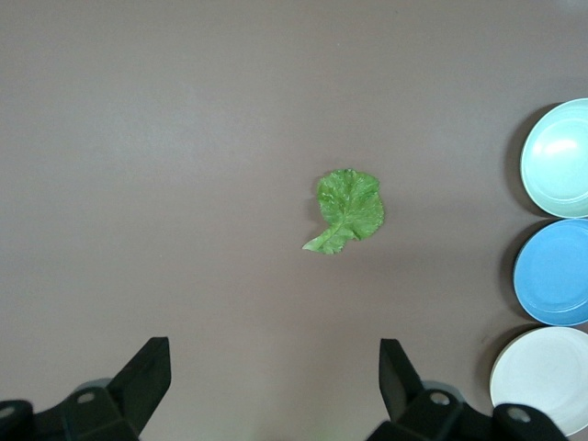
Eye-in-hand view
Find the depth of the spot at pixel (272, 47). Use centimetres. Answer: Approximately 57.8 cm.
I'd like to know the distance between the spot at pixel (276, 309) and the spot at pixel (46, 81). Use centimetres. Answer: Approximately 54.5 cm.
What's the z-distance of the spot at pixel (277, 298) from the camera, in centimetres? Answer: Approximately 64.7 cm.
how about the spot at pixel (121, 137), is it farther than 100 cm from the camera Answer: No.
